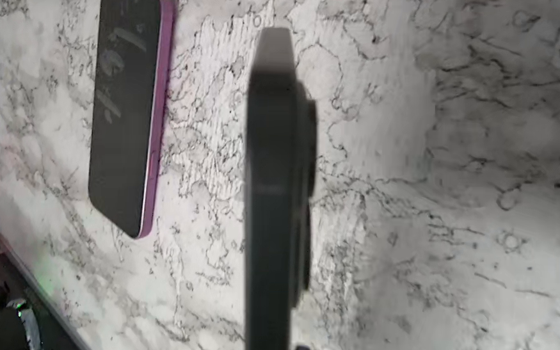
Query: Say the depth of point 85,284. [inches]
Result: approximately 13.3 inches
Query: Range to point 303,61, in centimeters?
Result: approximately 18.9 centimeters
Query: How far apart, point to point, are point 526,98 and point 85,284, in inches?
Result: approximately 12.7 inches
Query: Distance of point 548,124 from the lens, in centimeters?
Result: approximately 13.7 centimeters
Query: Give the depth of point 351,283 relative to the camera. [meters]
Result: approximately 0.188 meters
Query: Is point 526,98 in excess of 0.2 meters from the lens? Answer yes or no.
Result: no
